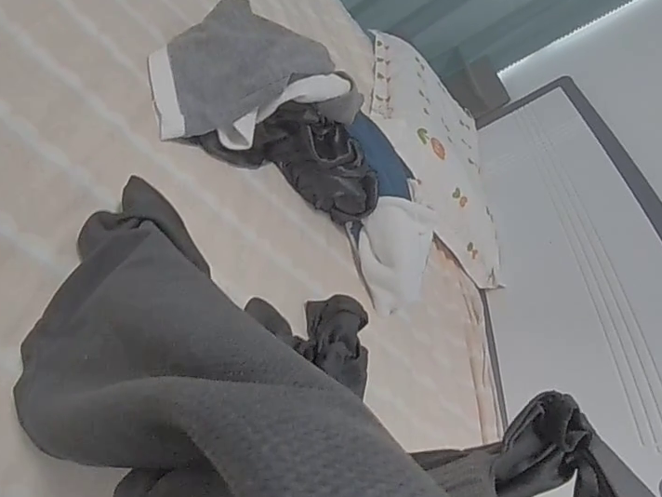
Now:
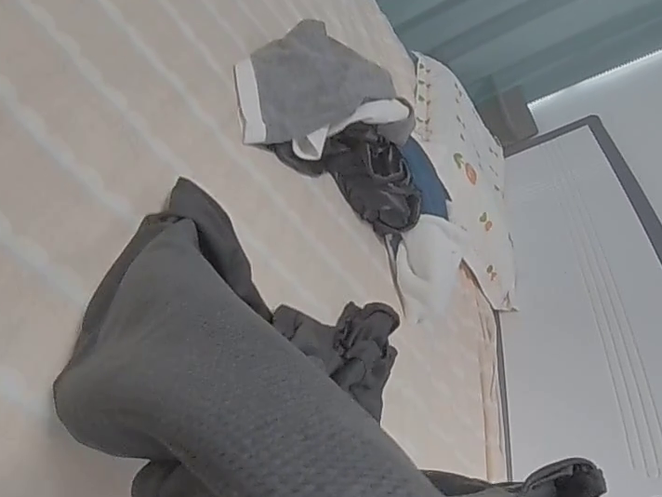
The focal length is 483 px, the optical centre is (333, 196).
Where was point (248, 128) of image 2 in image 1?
[165, 122]
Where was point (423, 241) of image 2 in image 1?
[385, 225]
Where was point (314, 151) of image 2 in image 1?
[244, 139]
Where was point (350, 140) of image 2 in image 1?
[288, 123]
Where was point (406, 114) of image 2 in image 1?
[348, 90]
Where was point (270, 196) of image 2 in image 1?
[196, 194]
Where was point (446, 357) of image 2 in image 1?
[428, 348]
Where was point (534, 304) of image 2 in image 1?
[520, 280]
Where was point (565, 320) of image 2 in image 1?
[555, 293]
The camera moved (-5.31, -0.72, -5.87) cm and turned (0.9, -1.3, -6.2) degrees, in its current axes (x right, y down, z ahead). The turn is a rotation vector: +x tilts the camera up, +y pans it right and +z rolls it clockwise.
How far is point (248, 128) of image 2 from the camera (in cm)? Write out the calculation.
Match in image 1: (165, 122)
Lens distortion: too large to triangulate
Depth by eye: about 51.6 cm
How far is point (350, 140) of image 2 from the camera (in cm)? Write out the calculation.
Match in image 1: (288, 123)
Lens distortion: small
Without the rotation = (288, 123) rotated by (-0.9, 1.3, 6.2) degrees = (307, 127)
Parallax in x = 307 - 350 = -43 px
Pixels from centre = 307 - 333 = -26 px
Depth = (focal length * move right - pixels from centre * move ahead) / parallax = (483 * (-5.31) - (-26) * (-5.87)) / (-43) = (-2564.73 - 152.62) / (-43) = -2717.35 / (-43) = 63.2 cm
